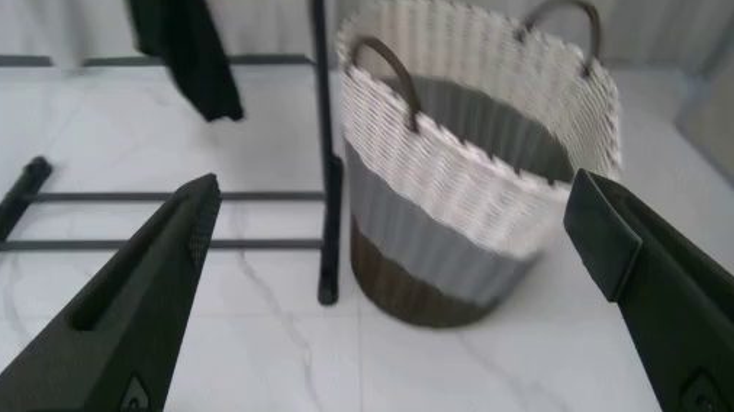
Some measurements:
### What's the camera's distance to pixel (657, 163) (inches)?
48.2 inches, roughly.

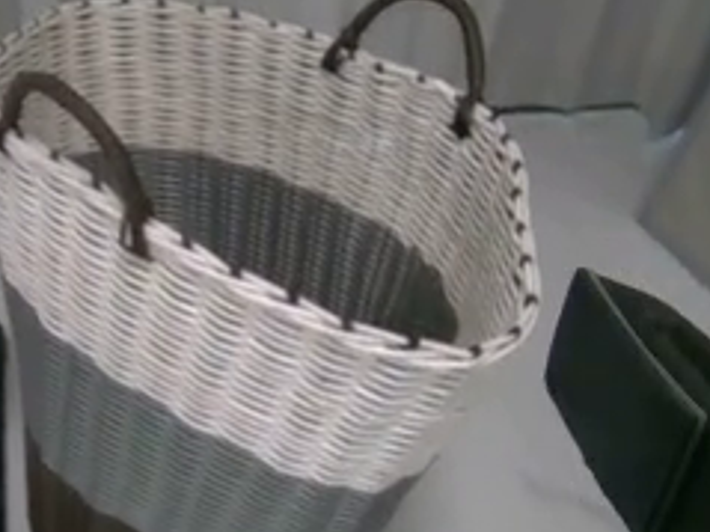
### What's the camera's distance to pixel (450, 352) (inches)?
21.9 inches, roughly.

